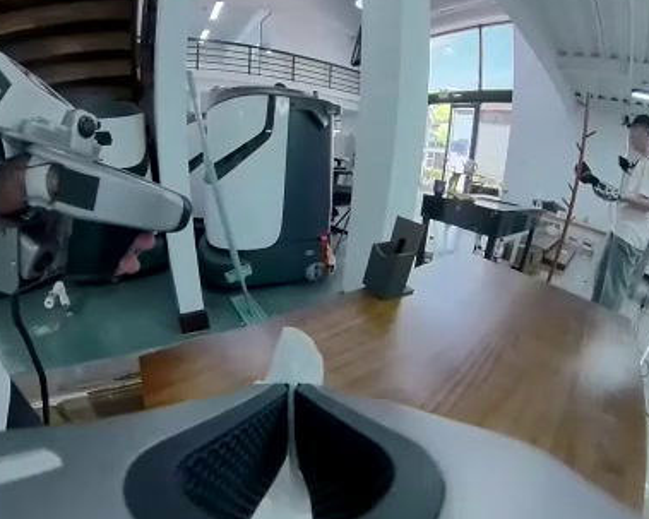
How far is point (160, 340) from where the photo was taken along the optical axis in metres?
0.930

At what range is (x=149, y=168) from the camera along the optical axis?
1.307m

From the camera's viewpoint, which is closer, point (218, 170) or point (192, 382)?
point (192, 382)

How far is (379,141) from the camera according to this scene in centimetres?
103.9

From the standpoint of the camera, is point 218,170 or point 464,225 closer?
point 218,170

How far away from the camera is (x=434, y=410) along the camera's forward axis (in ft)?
0.953

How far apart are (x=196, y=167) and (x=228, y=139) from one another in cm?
72.9

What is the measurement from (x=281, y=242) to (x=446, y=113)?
236.92 inches

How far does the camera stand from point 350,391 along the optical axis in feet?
1.029

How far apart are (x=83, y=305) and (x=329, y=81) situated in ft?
22.794

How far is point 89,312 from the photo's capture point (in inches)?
38.72

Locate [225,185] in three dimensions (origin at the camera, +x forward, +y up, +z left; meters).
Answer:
(1.144, 0.354, 0.468)

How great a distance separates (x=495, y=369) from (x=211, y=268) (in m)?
1.231

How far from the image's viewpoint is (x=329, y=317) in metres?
0.464

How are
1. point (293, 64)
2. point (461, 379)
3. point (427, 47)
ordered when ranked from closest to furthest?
point (461, 379)
point (427, 47)
point (293, 64)

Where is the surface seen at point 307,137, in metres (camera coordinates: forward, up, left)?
(1.225, 0.612, 0.077)

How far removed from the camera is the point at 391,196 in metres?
1.065
